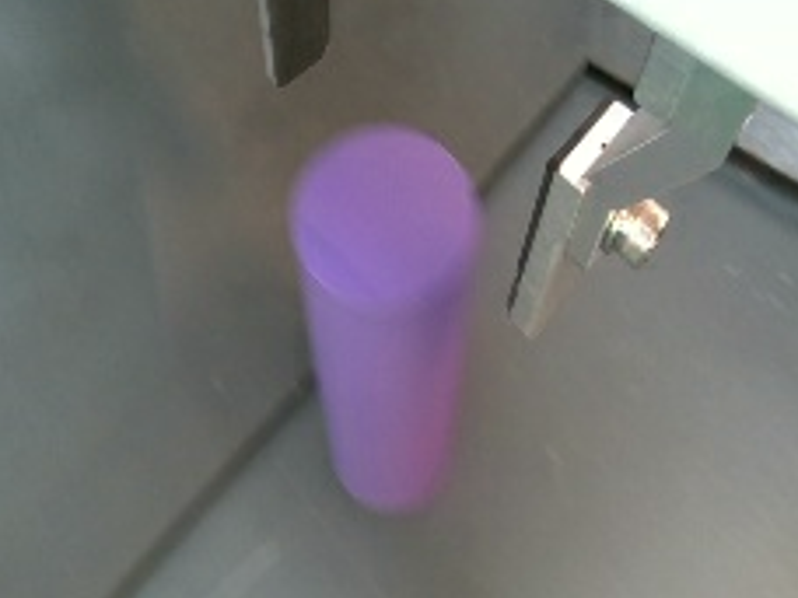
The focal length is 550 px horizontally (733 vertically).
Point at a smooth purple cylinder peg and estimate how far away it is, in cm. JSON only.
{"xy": [386, 222], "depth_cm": 14.6}
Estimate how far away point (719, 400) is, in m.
0.227
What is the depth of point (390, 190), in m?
0.151
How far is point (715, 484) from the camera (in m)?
0.210
